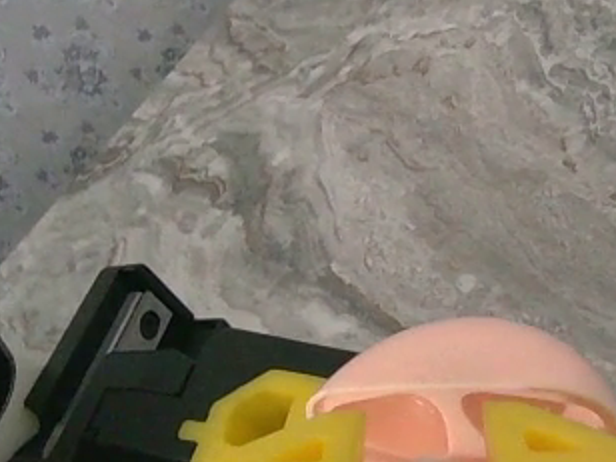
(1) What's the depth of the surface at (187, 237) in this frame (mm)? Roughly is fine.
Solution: About 527 millimeters
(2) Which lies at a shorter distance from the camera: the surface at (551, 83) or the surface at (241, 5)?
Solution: The surface at (551, 83)
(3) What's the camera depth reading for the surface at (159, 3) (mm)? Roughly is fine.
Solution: About 685 millimeters
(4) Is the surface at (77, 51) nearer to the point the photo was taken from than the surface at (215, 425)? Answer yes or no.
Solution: No
